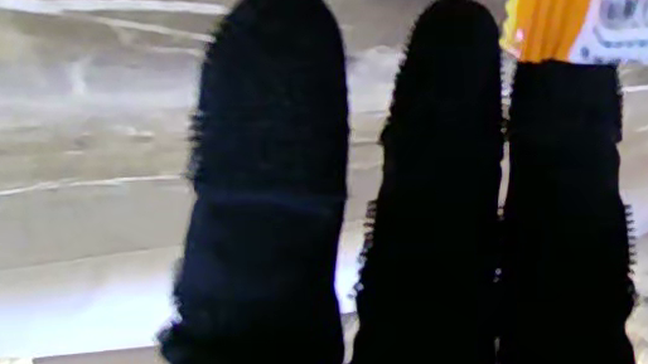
Prompt: camera distance: the point at (419, 150) less than the point at (6, 261)?
Response: yes

Prompt: distance camera the point at (565, 134)
Response: around 0.102 m

Prompt: How far is the point at (167, 232) beyond the point at (579, 17) as seen from the camera?
Response: around 0.342 m

Prompt: Estimate how far from the lens the point at (115, 34) is.
Response: around 0.145 m

Prompt: Need depth of the point at (405, 144) from the camera.
Response: around 0.099 m

Prompt: What is the Euclidean distance between the point at (419, 150) and the point at (6, 261)?
Response: around 0.396 m

Prompt: I need the actual distance from the point at (565, 134) to the point at (167, 232), not the on-screen one.
Response: around 0.344 m

Prompt: Give an estimate of the distance between the point at (405, 144) and the point at (579, 17).
Response: around 0.031 m

